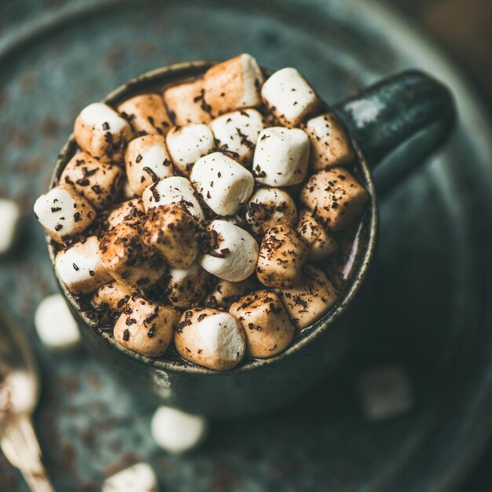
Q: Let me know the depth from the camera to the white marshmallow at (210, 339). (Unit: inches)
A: 8.7 in
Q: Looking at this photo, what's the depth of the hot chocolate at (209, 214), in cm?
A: 23.4 cm
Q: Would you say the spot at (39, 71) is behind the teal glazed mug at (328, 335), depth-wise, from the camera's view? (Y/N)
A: Y
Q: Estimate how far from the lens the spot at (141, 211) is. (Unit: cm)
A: 23.0 cm
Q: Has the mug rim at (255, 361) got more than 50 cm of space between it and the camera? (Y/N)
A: N
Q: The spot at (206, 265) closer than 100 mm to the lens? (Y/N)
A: N
